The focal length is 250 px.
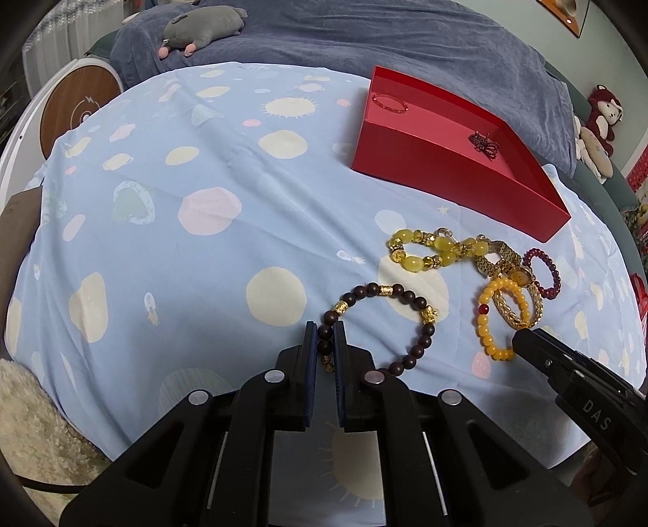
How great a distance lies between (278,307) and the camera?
130mm

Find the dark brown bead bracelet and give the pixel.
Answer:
[409, 302]

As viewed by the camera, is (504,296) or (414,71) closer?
(504,296)

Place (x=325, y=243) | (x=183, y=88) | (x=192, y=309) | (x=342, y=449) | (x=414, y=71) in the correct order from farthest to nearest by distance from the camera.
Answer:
(x=414, y=71) > (x=183, y=88) > (x=325, y=243) > (x=192, y=309) > (x=342, y=449)

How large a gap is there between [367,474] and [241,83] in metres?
0.455

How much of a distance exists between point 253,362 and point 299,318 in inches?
1.33

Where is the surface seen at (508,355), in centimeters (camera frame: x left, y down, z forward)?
(-12.6, 6.3, 12.8)

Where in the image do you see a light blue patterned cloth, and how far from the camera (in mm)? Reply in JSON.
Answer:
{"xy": [182, 243], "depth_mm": 141}

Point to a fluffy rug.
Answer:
[28,429]

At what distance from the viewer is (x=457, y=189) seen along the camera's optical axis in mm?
187

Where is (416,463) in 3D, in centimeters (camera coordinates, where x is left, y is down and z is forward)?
(-2.1, 4.5, 4.0)

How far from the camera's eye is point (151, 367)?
0.100 metres

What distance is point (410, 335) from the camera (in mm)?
132

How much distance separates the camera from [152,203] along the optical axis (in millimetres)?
154

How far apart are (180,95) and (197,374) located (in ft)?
1.209

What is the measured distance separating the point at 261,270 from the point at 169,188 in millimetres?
110

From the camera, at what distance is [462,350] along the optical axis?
13.0 cm

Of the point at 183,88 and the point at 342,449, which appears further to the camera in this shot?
the point at 183,88

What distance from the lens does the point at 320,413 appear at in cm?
10.4

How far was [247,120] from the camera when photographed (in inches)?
8.99

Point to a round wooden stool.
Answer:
(77, 111)
